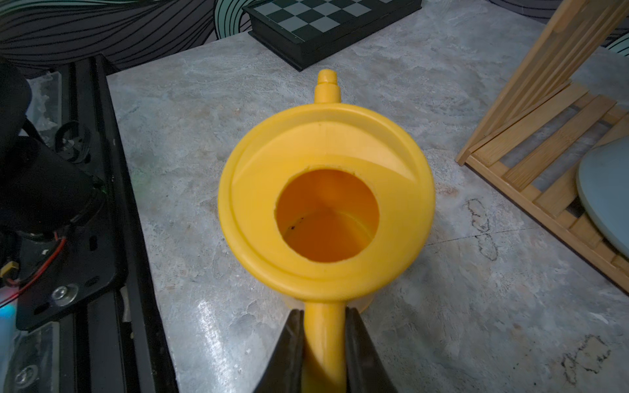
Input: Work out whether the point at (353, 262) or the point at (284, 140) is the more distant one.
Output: The point at (284, 140).
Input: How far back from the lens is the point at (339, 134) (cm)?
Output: 10.7cm.
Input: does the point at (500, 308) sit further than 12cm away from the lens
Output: Yes.
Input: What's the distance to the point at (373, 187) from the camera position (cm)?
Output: 9.7cm.
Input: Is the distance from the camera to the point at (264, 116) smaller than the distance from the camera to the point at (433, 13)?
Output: Yes.
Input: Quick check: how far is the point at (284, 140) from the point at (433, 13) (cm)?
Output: 47.2cm.
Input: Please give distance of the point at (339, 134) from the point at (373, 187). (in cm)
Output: 3.0cm.
